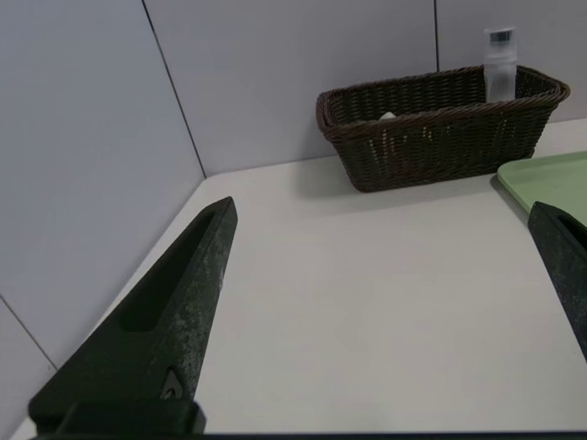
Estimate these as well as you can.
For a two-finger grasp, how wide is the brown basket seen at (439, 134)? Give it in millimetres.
~257 mm
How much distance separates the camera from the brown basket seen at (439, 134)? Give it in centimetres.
~45.4 cm
